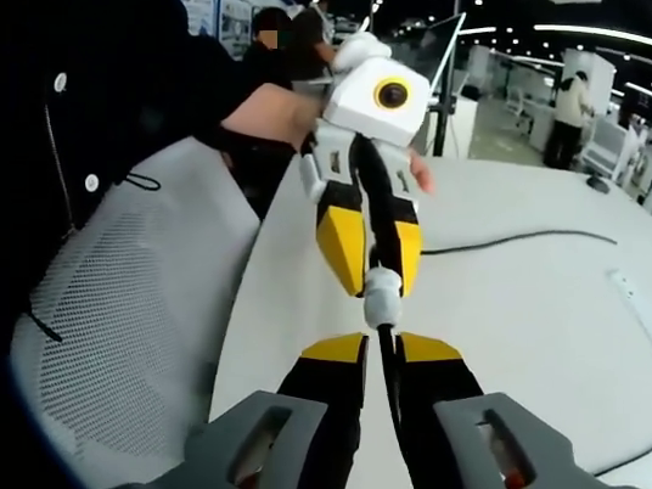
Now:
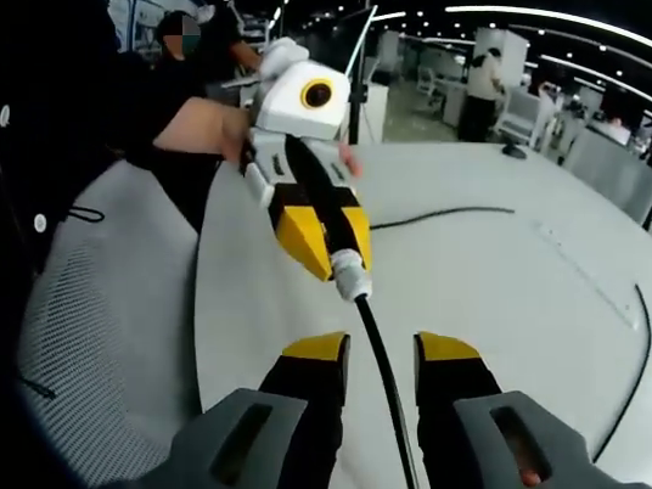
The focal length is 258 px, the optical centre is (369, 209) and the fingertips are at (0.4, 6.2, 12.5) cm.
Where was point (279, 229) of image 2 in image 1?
[319, 228]
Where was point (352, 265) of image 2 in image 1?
[385, 289]
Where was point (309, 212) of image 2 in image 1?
[357, 218]
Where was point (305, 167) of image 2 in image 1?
[369, 170]
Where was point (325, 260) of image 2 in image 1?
[358, 275]
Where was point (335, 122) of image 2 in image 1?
[410, 128]
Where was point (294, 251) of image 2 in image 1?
[330, 256]
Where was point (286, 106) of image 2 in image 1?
[357, 102]
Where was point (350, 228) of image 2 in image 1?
[399, 246]
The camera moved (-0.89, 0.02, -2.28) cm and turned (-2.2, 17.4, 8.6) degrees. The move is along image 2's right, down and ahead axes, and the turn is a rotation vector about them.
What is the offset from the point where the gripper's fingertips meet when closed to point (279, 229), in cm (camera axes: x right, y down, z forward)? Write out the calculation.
In image 1: (319, 228)
Lens distortion: too large to triangulate
Estimated depth ≈ 15.8 cm
Right of the camera ≈ -5.8 cm
Down from the camera ≈ 1.3 cm
Offset = (right, down, depth) − fingertips = (-5.8, 1.3, 15.8) − (0.4, 6.2, 12.5) = (-6.2, -4.9, 3.3) cm
If I closed now, would that point be between the fingertips? no
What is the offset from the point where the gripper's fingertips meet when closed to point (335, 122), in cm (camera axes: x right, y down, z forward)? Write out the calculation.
In image 1: (410, 128)
Lens distortion: too large to triangulate
Estimated depth ≈ 21.5 cm
Right of the camera ≈ -3.0 cm
Down from the camera ≈ -7.6 cm
Offset = (right, down, depth) − fingertips = (-3.0, -7.6, 21.5) − (0.4, 6.2, 12.5) = (-3.4, -13.8, 9.0) cm
If I closed now, would that point be between the fingertips? no
